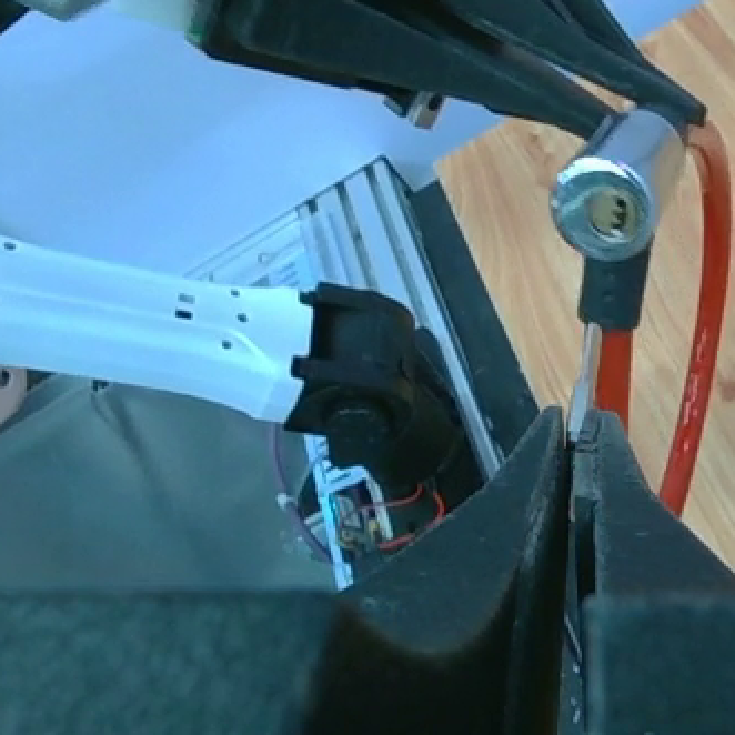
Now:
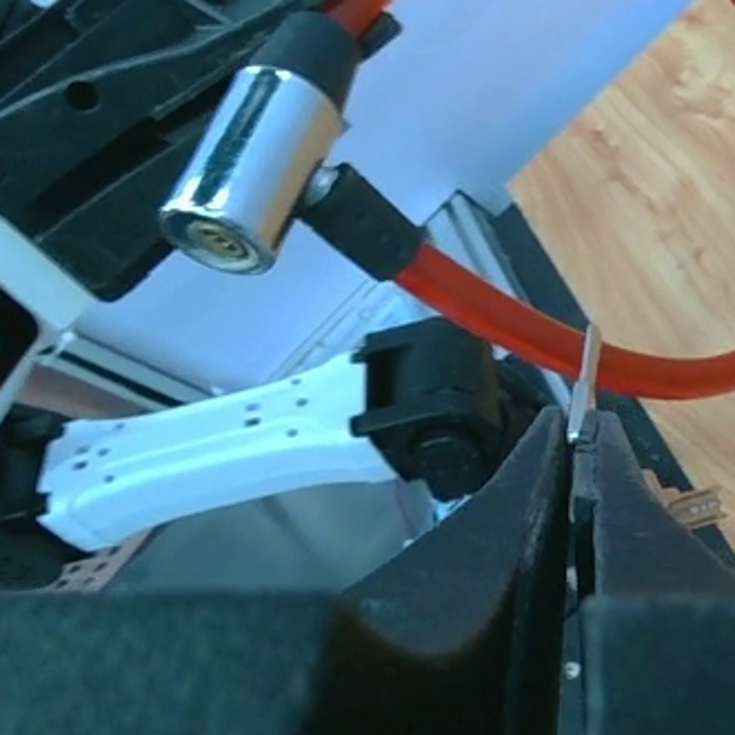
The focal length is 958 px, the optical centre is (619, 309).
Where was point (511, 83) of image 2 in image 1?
hidden
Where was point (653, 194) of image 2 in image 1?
hidden
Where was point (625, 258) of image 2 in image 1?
[542, 264]
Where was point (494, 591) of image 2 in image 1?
on the gripper
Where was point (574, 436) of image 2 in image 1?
on the gripper
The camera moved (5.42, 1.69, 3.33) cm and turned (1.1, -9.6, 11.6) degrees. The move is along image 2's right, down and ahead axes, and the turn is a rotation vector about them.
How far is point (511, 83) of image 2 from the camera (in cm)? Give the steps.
Match in image 1: hidden, so can't triangulate
Depth ~ 79.6 cm
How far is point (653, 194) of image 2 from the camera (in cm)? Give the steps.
Match in image 1: hidden, so can't triangulate
Depth ~ 69.1 cm
